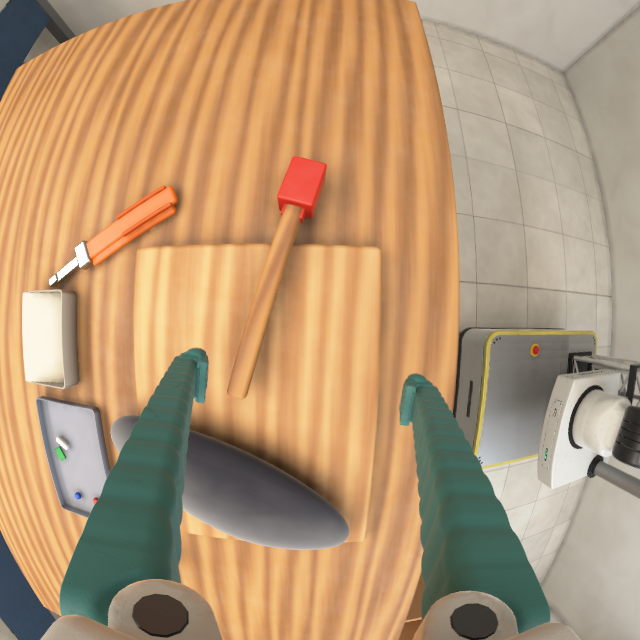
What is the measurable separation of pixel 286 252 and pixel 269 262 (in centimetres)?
2.6

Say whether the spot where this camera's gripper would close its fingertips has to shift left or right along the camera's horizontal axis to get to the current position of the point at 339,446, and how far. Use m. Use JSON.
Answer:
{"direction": "right", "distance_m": 0.044}

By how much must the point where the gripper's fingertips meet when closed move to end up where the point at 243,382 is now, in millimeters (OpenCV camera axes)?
(-83, 15, 82)

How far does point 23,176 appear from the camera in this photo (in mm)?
412

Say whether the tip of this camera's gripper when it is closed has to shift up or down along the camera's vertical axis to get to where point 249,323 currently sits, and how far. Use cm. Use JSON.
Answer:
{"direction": "up", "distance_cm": 6.0}

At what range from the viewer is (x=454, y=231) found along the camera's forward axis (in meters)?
0.46

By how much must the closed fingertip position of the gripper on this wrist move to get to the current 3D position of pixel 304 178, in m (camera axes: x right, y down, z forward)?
(-0.007, -0.260, 0.099)

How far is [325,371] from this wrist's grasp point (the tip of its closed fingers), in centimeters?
13.6

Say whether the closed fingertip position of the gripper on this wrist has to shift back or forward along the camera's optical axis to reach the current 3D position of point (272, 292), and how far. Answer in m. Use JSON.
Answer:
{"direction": "forward", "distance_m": 0.095}

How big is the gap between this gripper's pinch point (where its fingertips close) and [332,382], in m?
0.14

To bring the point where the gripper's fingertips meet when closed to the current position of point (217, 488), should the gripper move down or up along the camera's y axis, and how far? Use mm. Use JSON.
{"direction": "down", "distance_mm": 161}

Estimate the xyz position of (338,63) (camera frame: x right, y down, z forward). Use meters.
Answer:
(0.035, -0.489, 0.444)

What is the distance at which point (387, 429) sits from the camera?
1.511 feet

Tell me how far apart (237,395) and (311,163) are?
332 millimetres

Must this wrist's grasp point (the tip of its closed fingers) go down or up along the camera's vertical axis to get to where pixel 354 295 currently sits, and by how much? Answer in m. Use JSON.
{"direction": "up", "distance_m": 0.099}

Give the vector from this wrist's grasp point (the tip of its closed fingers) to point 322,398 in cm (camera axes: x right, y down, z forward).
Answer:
(1.8, 4.8, 13.5)

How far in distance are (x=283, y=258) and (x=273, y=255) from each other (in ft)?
0.05

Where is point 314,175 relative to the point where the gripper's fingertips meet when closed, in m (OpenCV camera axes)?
(0.007, -0.265, 0.100)

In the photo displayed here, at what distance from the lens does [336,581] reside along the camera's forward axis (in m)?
0.46

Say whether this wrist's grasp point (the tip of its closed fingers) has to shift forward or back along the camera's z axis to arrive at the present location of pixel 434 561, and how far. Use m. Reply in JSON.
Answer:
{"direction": "back", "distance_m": 0.226}
